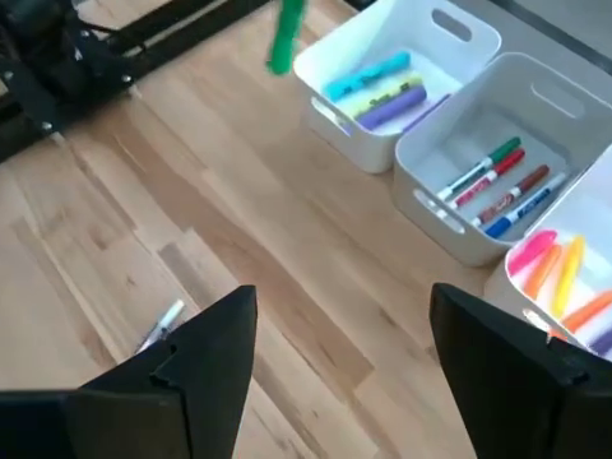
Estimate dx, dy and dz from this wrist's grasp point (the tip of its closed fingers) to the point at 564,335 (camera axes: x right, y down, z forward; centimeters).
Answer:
(18.3, 6.1, 19.7)

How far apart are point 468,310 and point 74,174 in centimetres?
49.7

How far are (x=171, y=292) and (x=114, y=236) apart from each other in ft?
0.31

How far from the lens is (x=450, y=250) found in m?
0.41

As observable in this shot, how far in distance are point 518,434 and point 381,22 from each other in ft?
1.65

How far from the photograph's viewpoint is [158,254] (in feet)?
1.40

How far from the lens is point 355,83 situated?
491 mm

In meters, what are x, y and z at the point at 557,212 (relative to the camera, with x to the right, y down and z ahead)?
(0.259, -0.018, 0.420)

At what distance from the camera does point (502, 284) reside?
338mm

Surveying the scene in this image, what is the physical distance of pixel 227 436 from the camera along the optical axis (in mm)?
81

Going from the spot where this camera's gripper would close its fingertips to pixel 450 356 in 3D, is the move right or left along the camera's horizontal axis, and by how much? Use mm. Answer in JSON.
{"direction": "right", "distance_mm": 21}

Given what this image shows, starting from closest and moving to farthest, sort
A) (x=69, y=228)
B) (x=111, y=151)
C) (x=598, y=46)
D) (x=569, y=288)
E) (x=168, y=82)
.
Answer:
(x=569, y=288) < (x=69, y=228) < (x=111, y=151) < (x=168, y=82) < (x=598, y=46)

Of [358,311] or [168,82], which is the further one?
[168,82]

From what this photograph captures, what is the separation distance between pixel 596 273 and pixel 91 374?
488 millimetres

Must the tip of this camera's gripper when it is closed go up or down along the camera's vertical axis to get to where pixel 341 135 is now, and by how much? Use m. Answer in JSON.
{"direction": "up", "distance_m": 0.117}

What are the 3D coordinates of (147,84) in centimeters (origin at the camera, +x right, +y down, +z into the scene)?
(-20.3, -18.5, 52.7)

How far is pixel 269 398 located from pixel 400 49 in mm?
442

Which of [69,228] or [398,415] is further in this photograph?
[69,228]

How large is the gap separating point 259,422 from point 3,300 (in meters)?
0.29

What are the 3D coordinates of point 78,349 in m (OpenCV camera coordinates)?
(-0.215, 0.114, 0.388)

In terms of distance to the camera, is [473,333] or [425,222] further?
[425,222]

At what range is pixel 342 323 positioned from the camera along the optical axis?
0.39 m

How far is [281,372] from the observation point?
37.2 centimetres

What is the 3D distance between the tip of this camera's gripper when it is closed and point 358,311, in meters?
0.29

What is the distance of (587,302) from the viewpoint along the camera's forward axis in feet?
1.25

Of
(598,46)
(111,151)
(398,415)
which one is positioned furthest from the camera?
(598,46)

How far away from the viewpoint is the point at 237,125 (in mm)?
494
